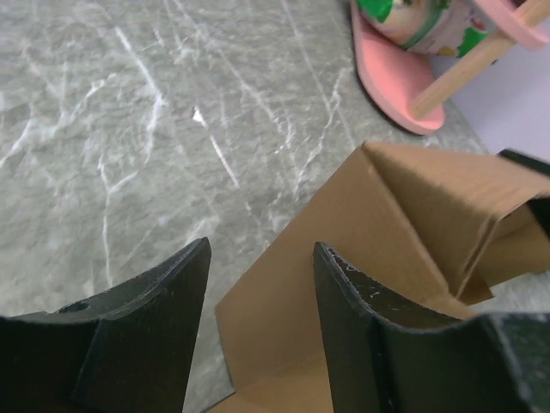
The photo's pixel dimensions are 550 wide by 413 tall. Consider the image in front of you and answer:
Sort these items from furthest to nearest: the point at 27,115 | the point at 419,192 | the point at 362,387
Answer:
1. the point at 27,115
2. the point at 419,192
3. the point at 362,387

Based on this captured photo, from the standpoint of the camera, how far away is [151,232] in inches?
10.28

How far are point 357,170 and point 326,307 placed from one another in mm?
61

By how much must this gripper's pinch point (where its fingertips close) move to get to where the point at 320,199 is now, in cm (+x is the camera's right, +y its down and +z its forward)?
(2.9, -2.2, 1.5)

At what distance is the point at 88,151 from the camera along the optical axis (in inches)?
10.49

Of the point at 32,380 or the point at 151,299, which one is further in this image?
the point at 151,299

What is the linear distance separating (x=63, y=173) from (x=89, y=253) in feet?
0.22

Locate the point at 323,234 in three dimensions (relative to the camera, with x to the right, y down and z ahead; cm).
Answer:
(2.4, 1.2, 16.3)

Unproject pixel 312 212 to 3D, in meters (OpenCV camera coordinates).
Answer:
(0.019, 0.002, 0.170)

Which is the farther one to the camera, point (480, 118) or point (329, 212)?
point (480, 118)

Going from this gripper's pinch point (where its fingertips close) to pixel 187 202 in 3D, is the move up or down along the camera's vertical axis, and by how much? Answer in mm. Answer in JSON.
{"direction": "up", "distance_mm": 23}

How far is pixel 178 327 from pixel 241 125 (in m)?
0.29

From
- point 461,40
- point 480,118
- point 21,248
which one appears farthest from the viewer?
point 480,118

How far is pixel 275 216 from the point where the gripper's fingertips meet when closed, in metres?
0.18

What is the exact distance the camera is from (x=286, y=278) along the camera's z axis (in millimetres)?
185

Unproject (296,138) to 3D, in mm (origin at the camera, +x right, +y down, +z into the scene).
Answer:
(27, -82, 398)

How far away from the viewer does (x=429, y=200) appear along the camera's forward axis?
121 millimetres

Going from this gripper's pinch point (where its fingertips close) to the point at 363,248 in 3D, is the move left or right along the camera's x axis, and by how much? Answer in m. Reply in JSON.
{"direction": "right", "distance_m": 0.044}

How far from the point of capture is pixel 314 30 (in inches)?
21.38

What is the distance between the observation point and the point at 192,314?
123mm

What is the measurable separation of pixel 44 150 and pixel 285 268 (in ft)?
0.67

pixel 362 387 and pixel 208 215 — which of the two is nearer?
pixel 362 387

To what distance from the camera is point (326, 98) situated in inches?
18.49

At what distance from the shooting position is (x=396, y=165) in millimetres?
132

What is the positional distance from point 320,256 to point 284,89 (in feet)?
1.13

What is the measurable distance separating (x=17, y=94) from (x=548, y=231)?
386 millimetres

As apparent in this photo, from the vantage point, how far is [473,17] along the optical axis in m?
0.56
